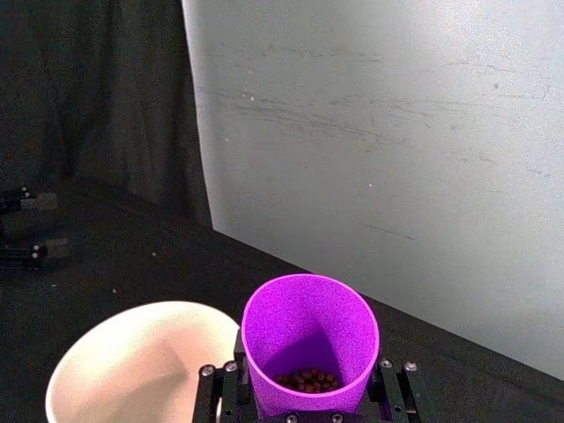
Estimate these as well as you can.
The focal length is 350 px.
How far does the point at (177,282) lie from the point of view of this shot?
Looking through the camera, the point at (177,282) is about 46.1 cm away.

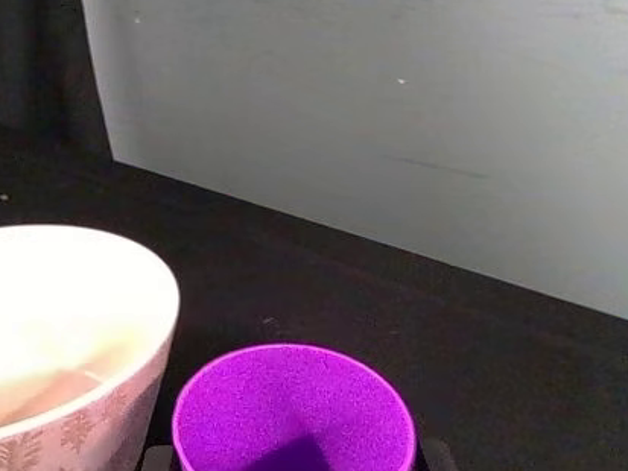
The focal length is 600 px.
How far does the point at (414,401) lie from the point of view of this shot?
Looking through the camera, the point at (414,401) is about 29.3 cm away.

